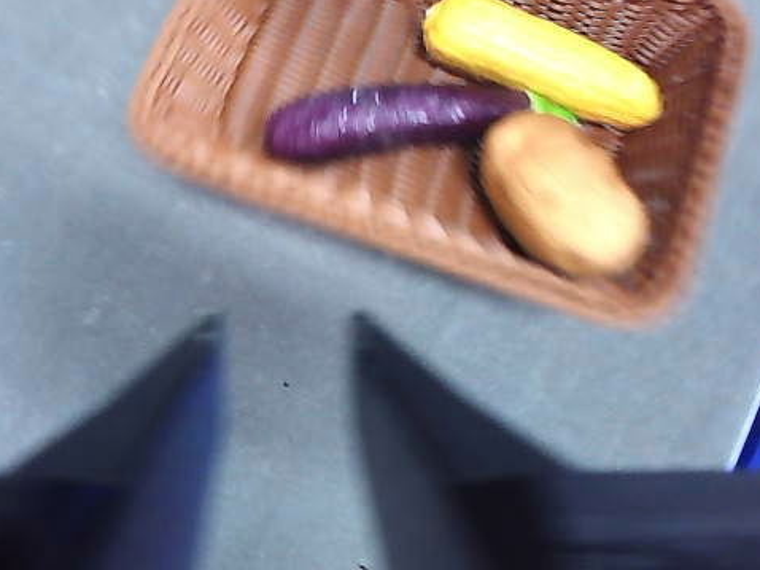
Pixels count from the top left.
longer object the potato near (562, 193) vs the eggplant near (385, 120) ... The eggplant.
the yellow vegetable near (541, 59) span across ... 46 mm.
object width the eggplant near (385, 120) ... 41 mm.
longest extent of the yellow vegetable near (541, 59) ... 156 mm.
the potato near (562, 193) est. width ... 70 mm.
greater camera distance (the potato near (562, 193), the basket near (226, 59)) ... The basket.
